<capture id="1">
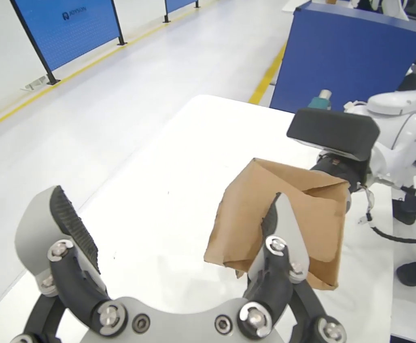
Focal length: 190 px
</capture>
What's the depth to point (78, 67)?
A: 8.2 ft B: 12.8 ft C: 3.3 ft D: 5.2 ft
A

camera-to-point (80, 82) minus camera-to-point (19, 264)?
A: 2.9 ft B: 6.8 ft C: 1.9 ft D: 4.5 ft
D

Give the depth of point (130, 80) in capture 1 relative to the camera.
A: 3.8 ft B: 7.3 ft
B

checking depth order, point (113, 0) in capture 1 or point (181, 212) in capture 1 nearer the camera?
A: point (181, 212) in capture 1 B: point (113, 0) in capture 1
A

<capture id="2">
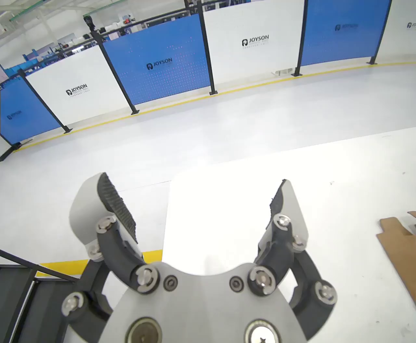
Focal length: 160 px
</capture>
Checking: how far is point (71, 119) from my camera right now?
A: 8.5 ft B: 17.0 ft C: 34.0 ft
A

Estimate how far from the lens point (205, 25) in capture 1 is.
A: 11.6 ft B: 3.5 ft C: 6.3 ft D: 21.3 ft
A

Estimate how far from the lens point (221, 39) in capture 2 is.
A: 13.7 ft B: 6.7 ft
B

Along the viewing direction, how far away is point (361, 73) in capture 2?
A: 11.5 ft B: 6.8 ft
B

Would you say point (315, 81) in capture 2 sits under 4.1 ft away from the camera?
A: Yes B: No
B

